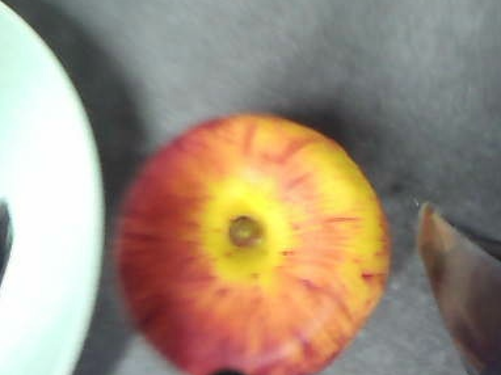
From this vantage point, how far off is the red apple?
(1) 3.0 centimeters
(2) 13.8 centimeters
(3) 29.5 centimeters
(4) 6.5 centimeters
2
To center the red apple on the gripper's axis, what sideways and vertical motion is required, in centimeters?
0.8 centimeters right, 0.8 centimeters down
